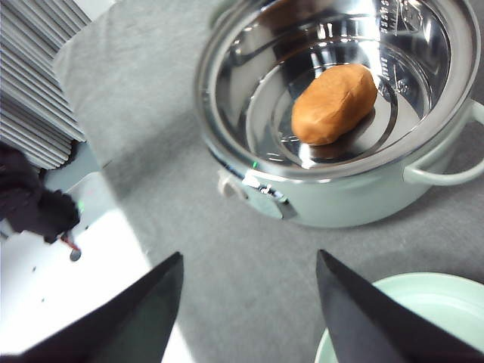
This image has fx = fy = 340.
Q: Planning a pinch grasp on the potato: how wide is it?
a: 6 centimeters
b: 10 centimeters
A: a
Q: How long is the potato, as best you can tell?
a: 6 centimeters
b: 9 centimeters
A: b
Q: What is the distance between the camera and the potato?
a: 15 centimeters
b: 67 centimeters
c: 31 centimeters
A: c
